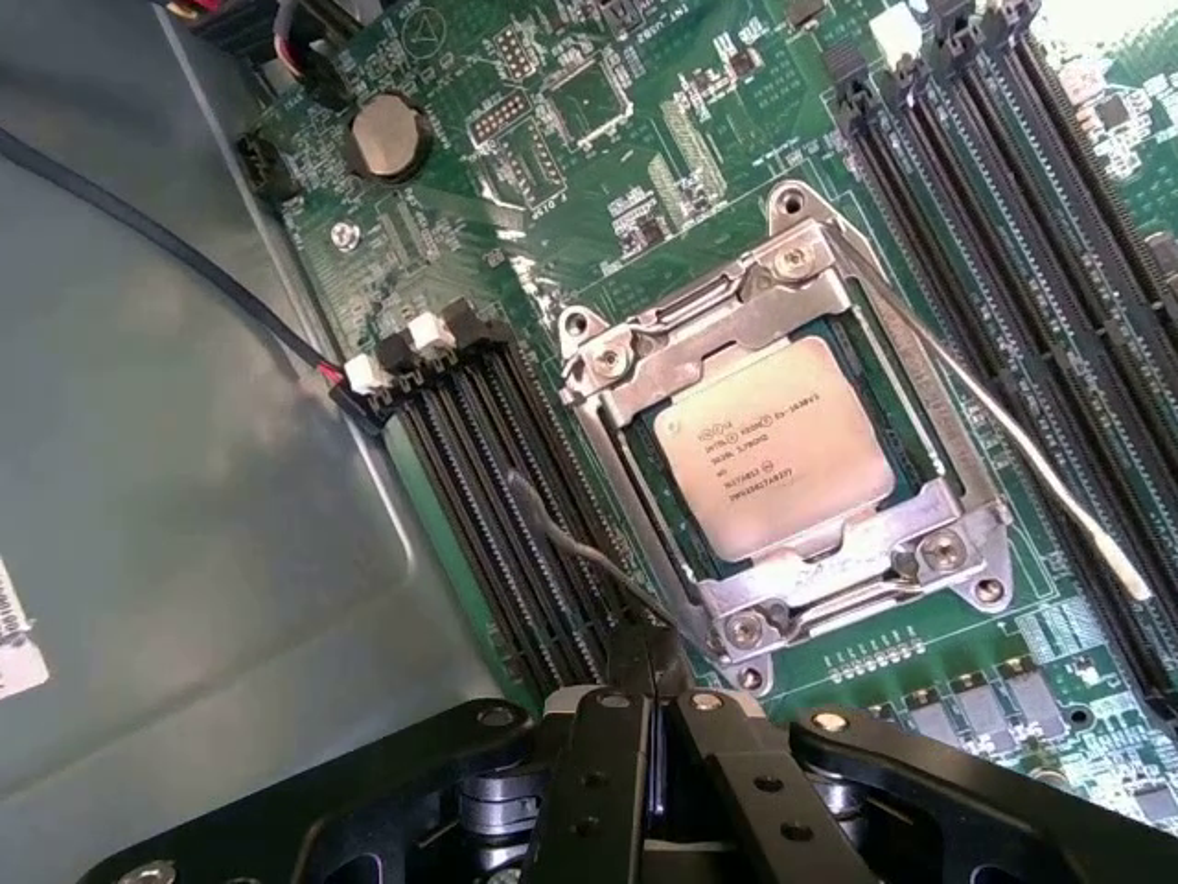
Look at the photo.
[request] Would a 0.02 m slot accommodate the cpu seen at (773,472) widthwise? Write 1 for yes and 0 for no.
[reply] 0
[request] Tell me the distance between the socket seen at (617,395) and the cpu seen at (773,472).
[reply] approx. 0.040 m
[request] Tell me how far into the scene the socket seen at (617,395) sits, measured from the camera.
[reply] approx. 0.169 m
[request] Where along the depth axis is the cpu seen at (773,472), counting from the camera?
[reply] approx. 0.159 m
